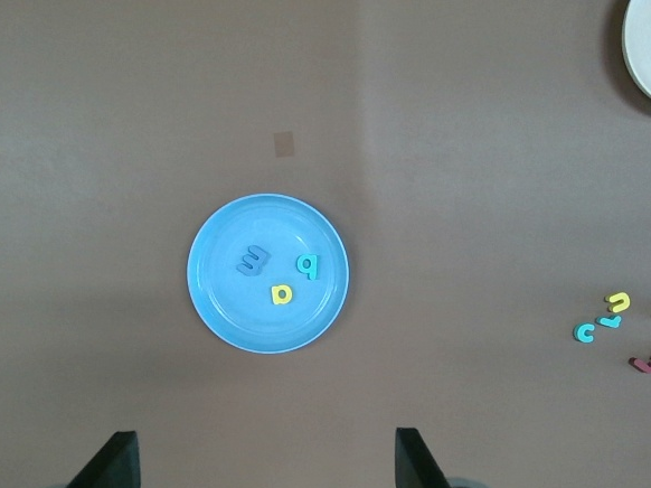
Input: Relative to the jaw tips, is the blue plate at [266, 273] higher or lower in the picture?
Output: higher
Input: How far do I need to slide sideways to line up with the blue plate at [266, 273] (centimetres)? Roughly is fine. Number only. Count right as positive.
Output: -3
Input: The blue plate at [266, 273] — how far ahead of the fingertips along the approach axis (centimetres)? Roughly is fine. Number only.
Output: 39
